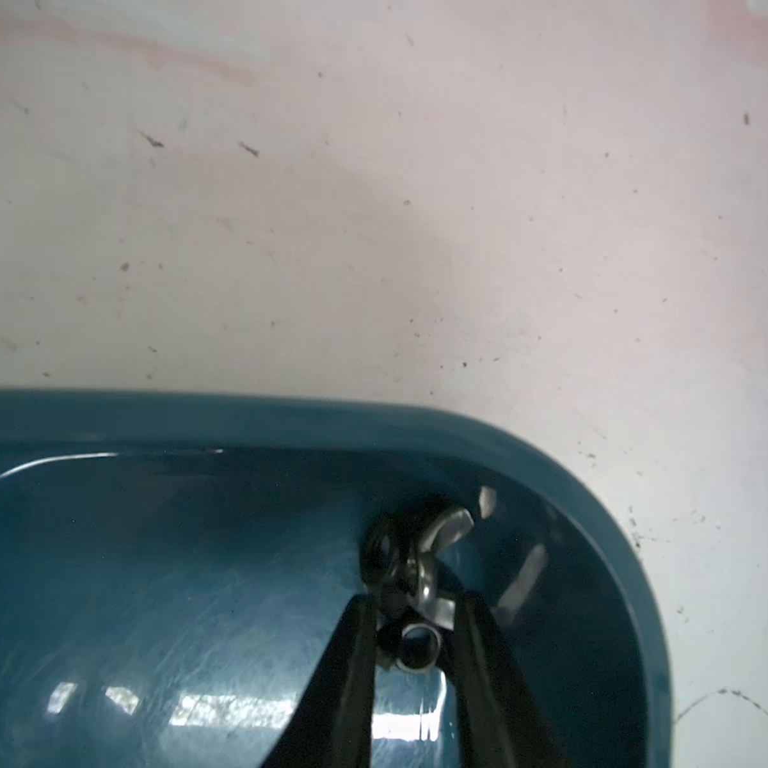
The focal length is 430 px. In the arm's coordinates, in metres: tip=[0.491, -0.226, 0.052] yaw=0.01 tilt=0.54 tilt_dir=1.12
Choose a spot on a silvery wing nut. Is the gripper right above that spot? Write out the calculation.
Silvery wing nut: at (418, 648)
Where the gripper would land: (399, 583)
Offset right in the picture ≈ 0.007 m
Offset up in the picture ≈ -0.019 m
Picture right, in the arm's axes = (cos(yaw), sin(yaw)) = (cos(0.01), sin(0.01)) = (1.000, 0.010)
Picture up, in the arm's axes = (-sin(yaw), cos(yaw)) = (-0.010, 1.000)
Move = offset right × picture right + offset up × picture up = 0.007 × (1.000, 0.010) + (-0.019) × (-0.010, 1.000) = (0.007, -0.019) m
Goal = tip + move = (0.491, -0.226) + (0.007, -0.019) = (0.498, -0.245) m
Length of the move = √(0.007² + (-0.019)²) = 0.02025 m
Lined up (within 0.02 m)? 0.02025 ≥ 0.02, so no
